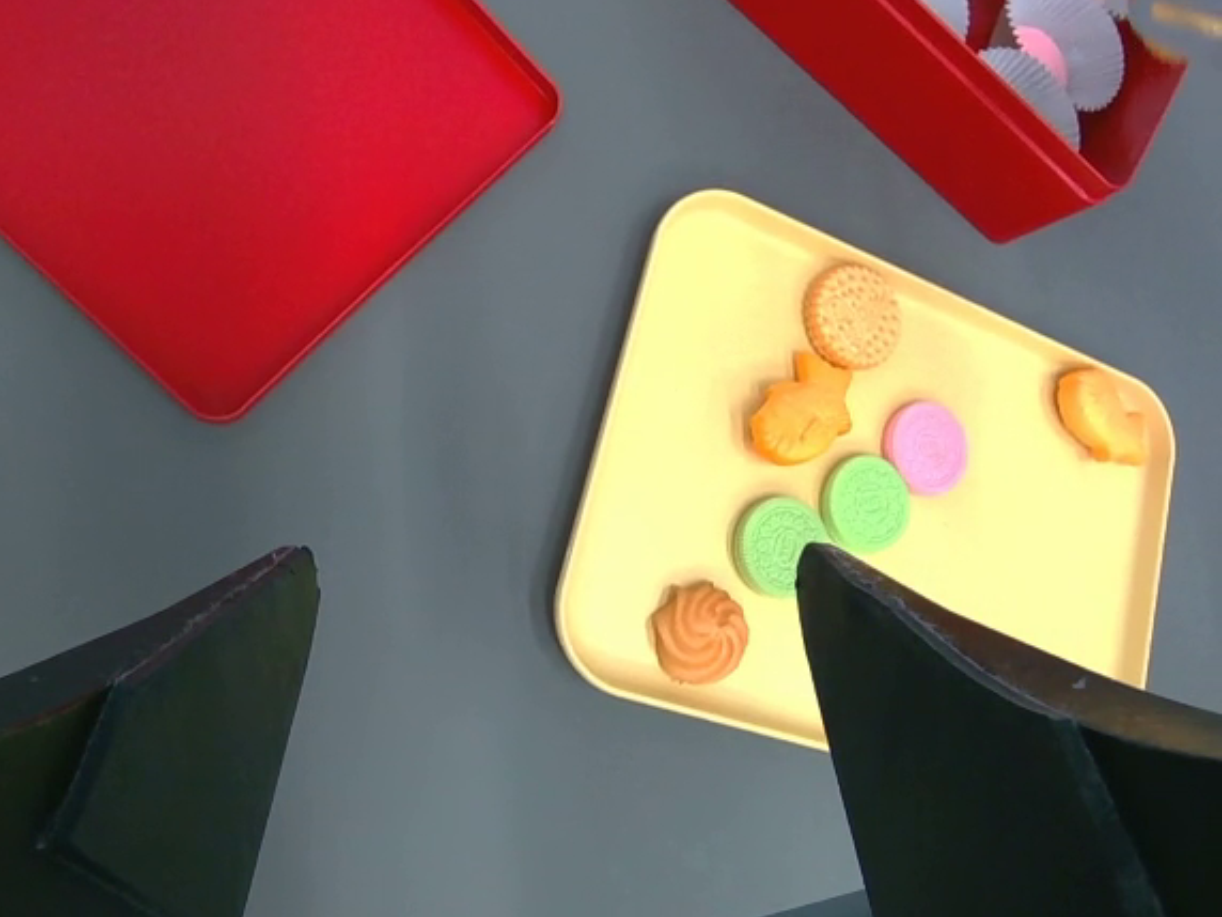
Query: Sweeping upward from the bottom border of the picture, would the tan disc be reached after the orange swirl?
Result: Yes.
Query: Between the orange fish and the image centre, which has the smaller pixel x-coordinate, the object or the centre?
Result: The centre.
Query: Moving the orange fish away from the photo's centre by pushing: which side is the pusher on, right or left?
Result: Left.
Query: Sorting detections by x descending, would the tan disc come after or before an object sitting exactly at the image centre?
Result: Before.
Query: Ignoring the half of the frame that the tan disc is in, which half remains to look at, right or left?
Result: Left.
